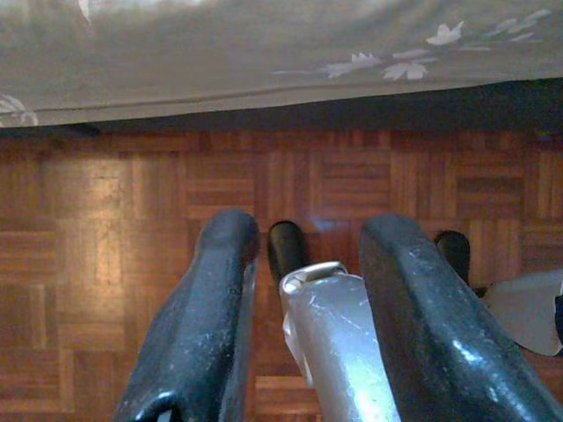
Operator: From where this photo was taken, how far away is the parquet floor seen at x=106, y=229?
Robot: 67.1 cm.
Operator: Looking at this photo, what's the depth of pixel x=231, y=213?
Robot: 9.4 cm.
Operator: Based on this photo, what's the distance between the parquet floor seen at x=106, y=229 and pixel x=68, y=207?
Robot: 8.3 cm.
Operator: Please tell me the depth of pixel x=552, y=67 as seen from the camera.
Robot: 34.0 cm.
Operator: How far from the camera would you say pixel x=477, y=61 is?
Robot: 32.6 cm.
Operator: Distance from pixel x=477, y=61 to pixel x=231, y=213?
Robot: 33.3 cm.
